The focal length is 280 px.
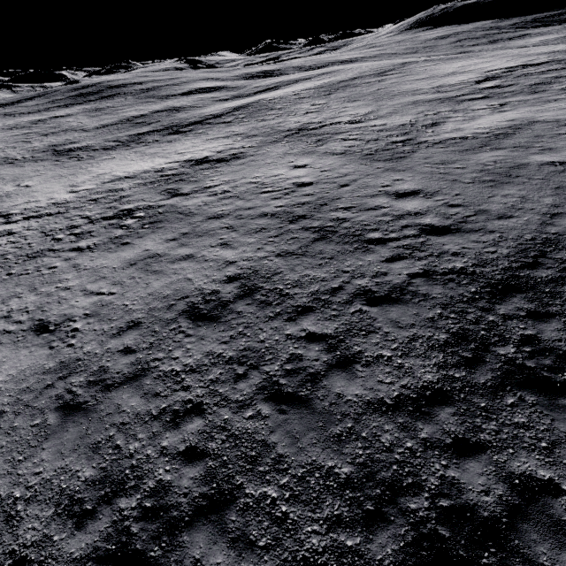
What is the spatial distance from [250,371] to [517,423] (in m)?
6.04

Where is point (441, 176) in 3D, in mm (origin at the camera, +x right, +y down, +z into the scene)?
(7432, -4989, 13250)

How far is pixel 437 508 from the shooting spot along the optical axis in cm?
517

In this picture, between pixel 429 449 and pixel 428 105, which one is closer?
pixel 429 449

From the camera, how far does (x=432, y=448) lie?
5.79 meters

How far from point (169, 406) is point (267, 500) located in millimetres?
3333

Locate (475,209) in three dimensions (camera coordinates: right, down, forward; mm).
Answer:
(7434, -2854, 10938)

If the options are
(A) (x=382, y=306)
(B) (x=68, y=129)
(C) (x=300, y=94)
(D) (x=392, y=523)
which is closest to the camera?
(D) (x=392, y=523)

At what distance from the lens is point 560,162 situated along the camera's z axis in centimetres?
1195

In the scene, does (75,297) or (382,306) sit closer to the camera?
(382,306)

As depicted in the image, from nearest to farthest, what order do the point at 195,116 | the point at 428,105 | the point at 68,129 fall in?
the point at 428,105 < the point at 195,116 < the point at 68,129

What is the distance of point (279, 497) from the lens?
566 centimetres

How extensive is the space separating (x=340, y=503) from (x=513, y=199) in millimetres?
12004

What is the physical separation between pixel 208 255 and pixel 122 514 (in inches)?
344

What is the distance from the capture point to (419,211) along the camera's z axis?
1161cm

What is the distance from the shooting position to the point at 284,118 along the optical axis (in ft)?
97.0

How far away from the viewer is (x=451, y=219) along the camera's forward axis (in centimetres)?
1079

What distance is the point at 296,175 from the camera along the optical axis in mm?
17172

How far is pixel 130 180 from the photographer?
914 inches

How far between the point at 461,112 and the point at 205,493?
2525cm

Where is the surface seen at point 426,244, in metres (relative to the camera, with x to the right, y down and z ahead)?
(5.13, -1.37, 10.09)

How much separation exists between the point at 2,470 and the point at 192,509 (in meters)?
5.01

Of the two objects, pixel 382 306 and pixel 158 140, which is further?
pixel 158 140
